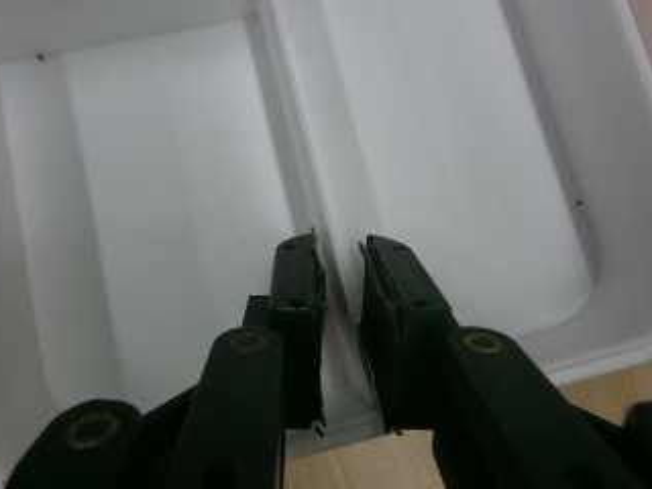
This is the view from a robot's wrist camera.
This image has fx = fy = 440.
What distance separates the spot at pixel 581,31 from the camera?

About 18.3 centimetres

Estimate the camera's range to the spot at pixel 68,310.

About 17.6 centimetres

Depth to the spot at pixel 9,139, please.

About 18.4 centimetres

